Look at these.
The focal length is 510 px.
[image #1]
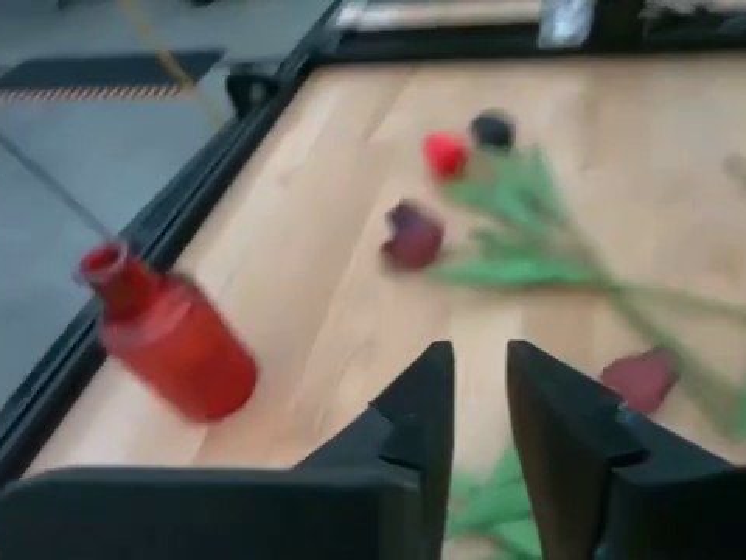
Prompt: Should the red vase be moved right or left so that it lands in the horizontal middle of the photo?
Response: Right.

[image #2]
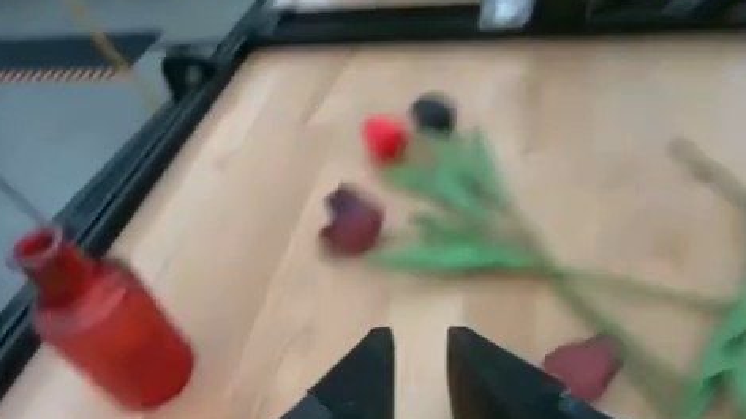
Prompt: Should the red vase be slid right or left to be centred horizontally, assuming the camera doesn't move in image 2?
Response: Right.

